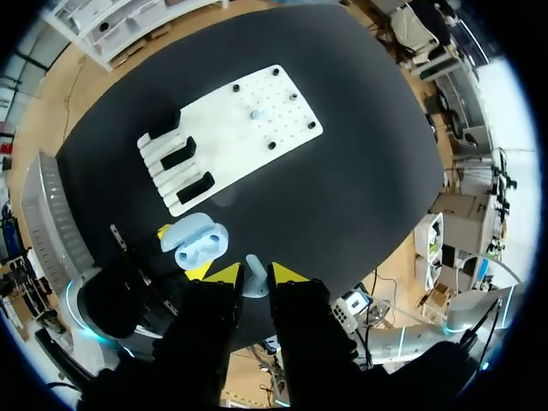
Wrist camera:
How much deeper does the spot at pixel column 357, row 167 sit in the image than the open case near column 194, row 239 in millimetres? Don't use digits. One hundred seventy-seven millimetres.
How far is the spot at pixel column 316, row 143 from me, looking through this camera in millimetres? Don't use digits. Two hundred ninety-seven millimetres.
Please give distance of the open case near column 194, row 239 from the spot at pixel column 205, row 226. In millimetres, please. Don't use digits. Fifteen millimetres.
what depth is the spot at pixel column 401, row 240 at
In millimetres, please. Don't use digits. Three hundred forty-four millimetres.
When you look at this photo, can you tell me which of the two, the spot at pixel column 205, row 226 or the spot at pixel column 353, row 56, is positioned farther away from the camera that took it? The spot at pixel column 353, row 56.
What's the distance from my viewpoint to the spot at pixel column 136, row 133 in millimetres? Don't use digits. Two hundred fifty-eight millimetres.
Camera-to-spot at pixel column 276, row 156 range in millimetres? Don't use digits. Two hundred eighty-seven millimetres.
